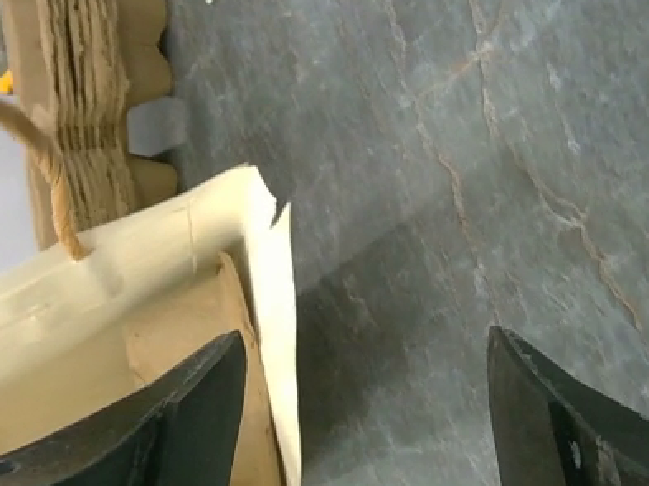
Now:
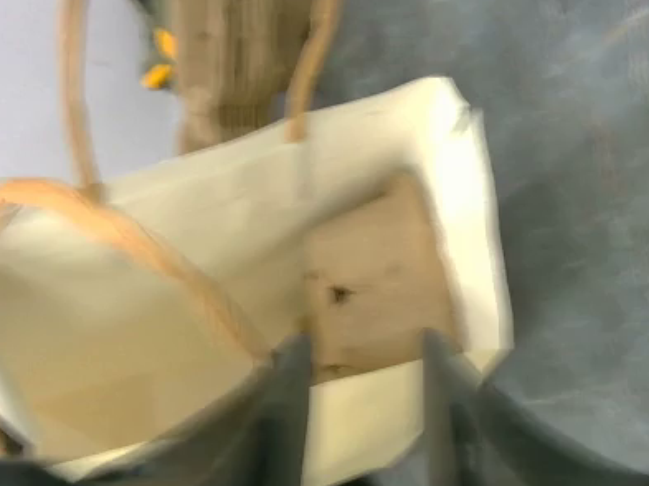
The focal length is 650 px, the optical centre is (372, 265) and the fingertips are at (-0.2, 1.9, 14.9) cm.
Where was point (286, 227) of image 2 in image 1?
[97, 321]
